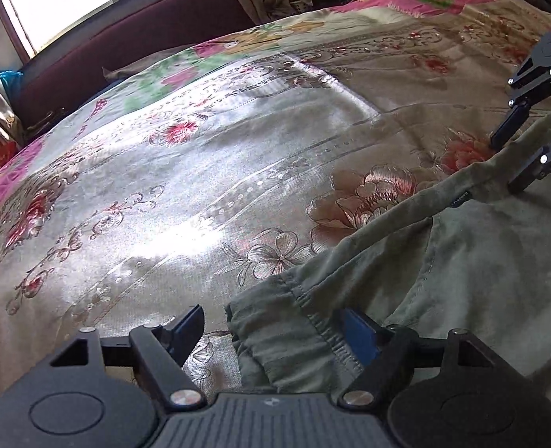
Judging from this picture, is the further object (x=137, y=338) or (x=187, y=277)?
(x=187, y=277)

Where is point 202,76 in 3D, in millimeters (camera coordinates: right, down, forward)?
(-146, -302, 533)

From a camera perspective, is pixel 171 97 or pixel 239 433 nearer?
pixel 239 433

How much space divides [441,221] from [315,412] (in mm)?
161

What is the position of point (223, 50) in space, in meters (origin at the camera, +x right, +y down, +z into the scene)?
(-0.128, -0.443, 0.652)

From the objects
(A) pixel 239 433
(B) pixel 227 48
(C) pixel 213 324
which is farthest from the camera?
(B) pixel 227 48

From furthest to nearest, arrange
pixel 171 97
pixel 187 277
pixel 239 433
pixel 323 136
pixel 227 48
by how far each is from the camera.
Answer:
pixel 227 48, pixel 171 97, pixel 323 136, pixel 187 277, pixel 239 433

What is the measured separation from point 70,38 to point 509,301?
222.6cm

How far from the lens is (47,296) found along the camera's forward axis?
194mm

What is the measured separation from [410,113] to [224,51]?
0.555 meters

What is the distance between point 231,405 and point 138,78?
919 mm

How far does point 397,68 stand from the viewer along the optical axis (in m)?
0.370

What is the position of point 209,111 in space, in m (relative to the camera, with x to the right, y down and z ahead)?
(-0.090, -0.156, 0.381)

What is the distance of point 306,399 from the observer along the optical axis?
5.8 centimetres

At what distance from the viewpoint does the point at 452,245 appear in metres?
0.156

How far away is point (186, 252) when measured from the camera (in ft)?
0.688

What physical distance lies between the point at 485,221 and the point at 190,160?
276 mm

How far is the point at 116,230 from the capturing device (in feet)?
0.813

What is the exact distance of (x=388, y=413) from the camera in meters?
0.050

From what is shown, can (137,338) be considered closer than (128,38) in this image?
Yes

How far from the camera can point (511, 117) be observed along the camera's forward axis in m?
0.195

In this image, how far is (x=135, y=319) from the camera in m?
0.171

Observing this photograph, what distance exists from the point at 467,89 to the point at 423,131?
0.535 ft
